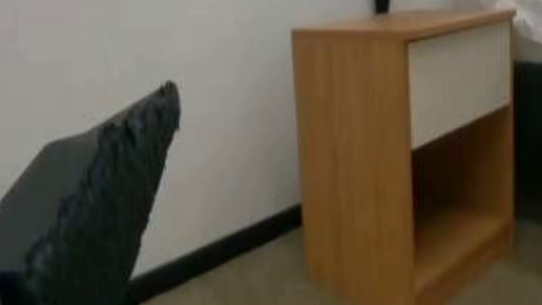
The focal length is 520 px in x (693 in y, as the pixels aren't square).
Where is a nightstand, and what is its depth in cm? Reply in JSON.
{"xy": [401, 94], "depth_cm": 92.1}
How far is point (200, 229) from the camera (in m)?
1.25
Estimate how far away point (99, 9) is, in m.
1.06
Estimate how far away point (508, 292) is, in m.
1.09
